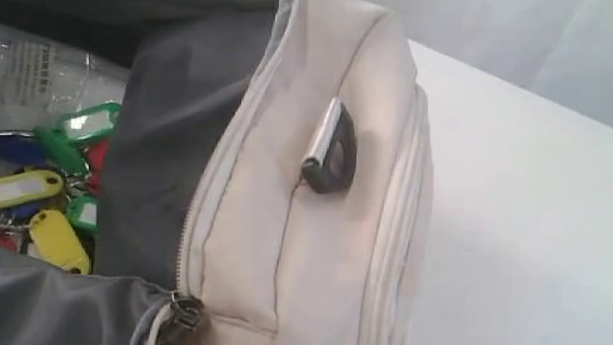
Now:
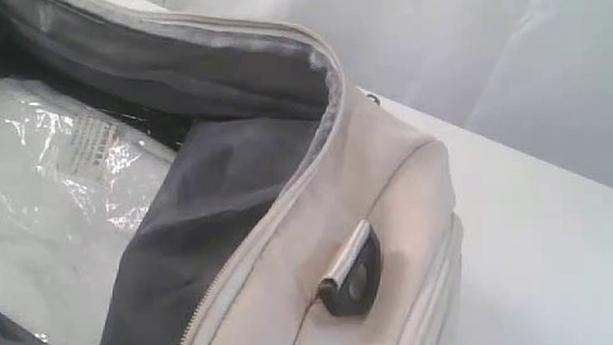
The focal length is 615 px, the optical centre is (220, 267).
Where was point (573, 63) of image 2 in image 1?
out of view
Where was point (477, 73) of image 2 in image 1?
[546, 29]
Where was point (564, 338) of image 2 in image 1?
out of view
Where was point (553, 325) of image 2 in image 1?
out of view
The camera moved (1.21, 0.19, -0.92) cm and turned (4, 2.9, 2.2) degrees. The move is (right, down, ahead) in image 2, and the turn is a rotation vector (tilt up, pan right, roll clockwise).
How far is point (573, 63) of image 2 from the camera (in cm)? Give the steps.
Match in image 1: out of view, so can't triangulate
Estimated depth ≈ 66.2 cm
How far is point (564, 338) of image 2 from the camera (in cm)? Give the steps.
Match in image 1: out of view, so can't triangulate
Estimated depth ≈ 50.7 cm
